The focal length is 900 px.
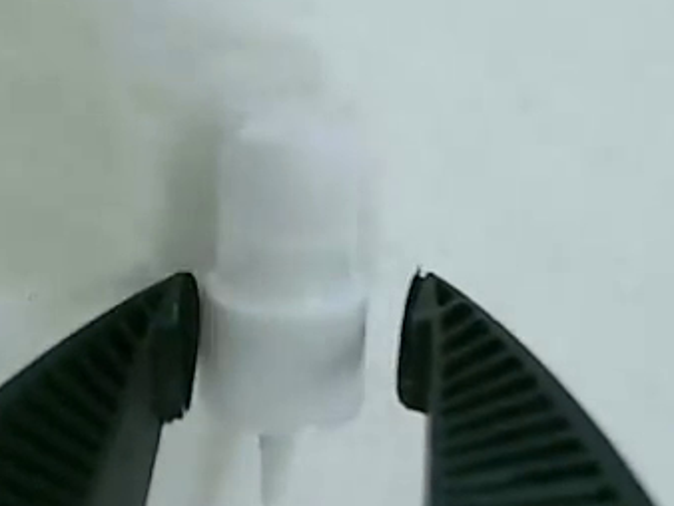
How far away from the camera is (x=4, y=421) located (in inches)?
3.97

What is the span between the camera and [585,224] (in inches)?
6.53

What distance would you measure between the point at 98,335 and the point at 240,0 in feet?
0.180

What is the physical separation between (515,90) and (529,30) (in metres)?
0.010

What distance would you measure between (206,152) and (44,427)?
56 millimetres

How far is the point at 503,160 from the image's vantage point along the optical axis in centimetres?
15.7

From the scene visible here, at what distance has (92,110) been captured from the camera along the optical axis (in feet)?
0.442

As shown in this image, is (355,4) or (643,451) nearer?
(355,4)

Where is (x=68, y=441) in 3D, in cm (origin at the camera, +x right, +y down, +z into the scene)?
(-3.0, 2.1, 9.9)

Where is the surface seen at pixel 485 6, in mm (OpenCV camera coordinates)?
(24, -40, 145)

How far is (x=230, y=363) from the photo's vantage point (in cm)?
13.1

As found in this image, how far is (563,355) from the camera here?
0.177m

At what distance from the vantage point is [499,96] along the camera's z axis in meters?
0.152

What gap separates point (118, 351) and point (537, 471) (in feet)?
0.177

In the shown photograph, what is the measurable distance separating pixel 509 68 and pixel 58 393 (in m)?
0.089

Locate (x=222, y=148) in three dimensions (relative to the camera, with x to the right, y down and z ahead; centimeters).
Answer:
(-1.8, -1.6, 13.9)

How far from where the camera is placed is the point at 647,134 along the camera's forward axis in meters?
0.162

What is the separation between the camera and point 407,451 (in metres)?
0.178

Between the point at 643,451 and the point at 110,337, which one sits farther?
the point at 643,451

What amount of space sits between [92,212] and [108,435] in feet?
0.162
